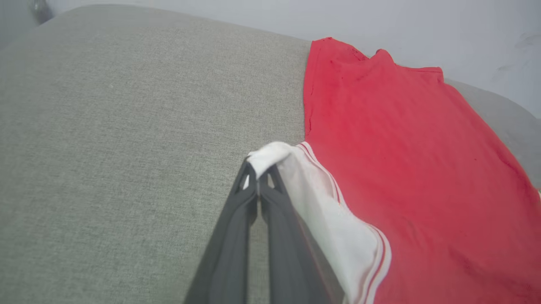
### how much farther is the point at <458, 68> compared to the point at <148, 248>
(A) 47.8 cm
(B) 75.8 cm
(A) 47.8 cm

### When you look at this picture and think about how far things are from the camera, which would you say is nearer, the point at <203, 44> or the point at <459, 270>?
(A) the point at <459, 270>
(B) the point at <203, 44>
(A) the point at <459, 270>

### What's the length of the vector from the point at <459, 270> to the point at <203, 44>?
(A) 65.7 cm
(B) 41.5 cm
(B) 41.5 cm

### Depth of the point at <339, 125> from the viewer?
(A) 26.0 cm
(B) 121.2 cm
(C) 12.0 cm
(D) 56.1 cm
(A) 26.0 cm

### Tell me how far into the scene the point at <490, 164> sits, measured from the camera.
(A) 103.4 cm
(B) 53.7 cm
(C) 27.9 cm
(C) 27.9 cm

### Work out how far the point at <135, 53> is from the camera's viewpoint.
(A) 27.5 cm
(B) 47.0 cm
(A) 27.5 cm

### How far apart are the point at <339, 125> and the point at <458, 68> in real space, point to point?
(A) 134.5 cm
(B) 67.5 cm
(B) 67.5 cm

